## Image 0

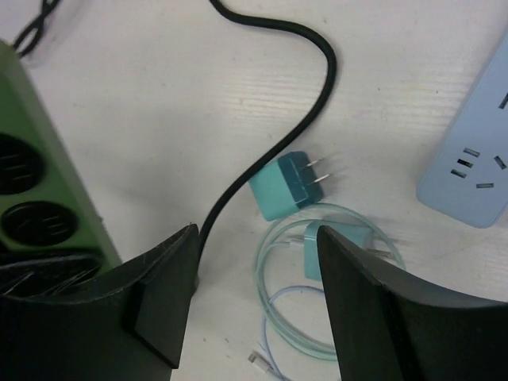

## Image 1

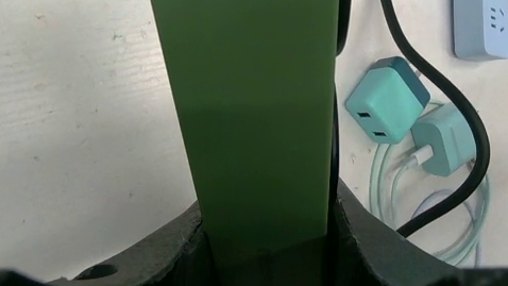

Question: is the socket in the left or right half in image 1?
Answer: right

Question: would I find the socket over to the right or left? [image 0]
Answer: right

